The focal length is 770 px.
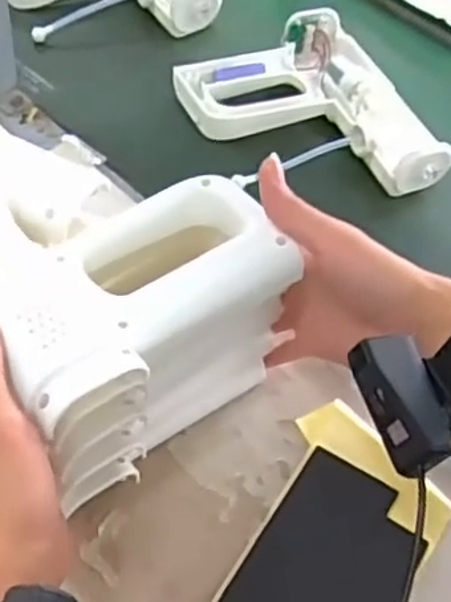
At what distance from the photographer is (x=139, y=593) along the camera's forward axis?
1.495ft

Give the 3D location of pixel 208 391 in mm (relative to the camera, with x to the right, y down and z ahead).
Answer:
(-11, 61, 515)

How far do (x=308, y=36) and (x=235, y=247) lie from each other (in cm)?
42.4

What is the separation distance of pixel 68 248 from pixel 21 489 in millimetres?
147

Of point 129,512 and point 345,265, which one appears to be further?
point 129,512

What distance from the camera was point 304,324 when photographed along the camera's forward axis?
0.500 m

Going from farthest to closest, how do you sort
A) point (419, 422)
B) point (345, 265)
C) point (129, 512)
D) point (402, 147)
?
point (402, 147) > point (129, 512) > point (345, 265) > point (419, 422)

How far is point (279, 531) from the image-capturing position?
18.66 inches

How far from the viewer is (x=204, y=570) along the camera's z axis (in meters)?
0.471

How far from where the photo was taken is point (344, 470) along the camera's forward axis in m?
0.503

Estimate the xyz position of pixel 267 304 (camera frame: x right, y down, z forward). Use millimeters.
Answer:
(26, 3, 501)

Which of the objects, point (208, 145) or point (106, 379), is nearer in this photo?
point (106, 379)

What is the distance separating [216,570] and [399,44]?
63.9 cm

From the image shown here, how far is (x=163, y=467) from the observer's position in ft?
1.662

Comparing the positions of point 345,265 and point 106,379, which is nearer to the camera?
point 106,379

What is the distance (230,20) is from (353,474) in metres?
0.652

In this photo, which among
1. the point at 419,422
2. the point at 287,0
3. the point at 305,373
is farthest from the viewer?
the point at 287,0

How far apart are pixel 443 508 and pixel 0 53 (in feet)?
1.713

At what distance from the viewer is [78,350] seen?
15.12 inches

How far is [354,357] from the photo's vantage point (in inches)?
16.14

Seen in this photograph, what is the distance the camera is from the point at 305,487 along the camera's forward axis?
493 millimetres

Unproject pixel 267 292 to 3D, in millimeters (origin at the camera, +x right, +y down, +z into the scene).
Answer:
(25, -5, 465)

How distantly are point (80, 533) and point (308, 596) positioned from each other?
14.5 cm
